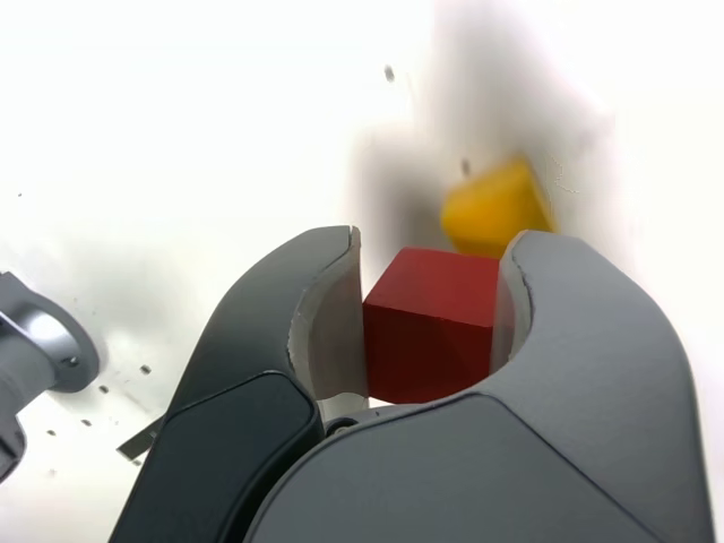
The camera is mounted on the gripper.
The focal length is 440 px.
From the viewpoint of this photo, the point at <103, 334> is 360 millimeters away.
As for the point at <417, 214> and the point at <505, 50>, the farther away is the point at <417, 214>.
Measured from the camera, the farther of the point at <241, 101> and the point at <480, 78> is the point at <241, 101>.
